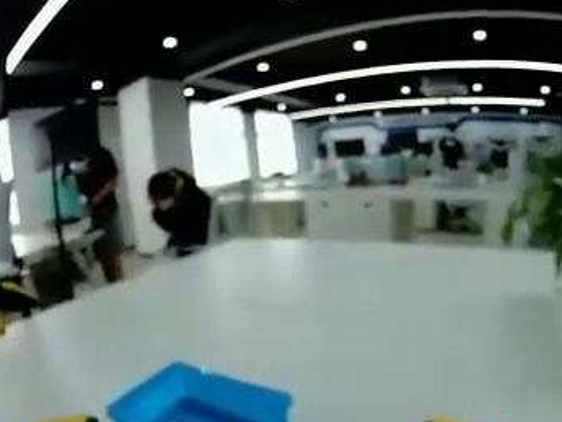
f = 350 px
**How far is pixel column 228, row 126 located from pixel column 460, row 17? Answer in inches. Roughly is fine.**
144 inches

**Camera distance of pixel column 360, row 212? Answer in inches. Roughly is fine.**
105 inches

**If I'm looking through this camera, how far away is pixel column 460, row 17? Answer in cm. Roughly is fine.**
286 centimetres

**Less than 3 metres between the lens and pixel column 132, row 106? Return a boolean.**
False

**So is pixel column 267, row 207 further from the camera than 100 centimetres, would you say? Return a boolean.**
True

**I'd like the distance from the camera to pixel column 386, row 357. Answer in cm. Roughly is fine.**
45 centimetres

